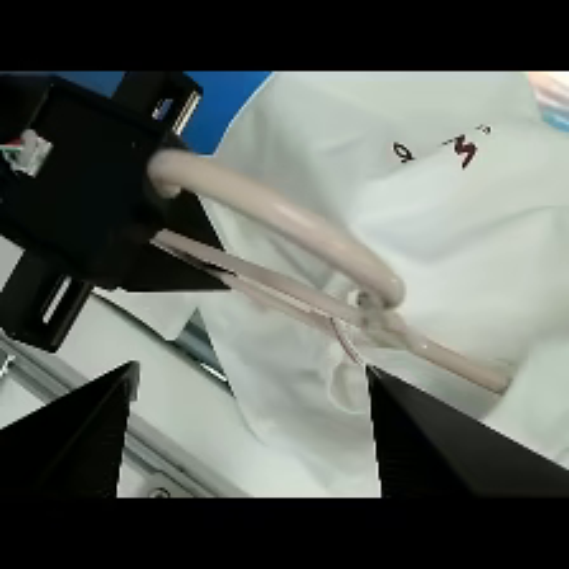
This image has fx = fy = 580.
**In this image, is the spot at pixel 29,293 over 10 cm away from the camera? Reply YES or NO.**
YES

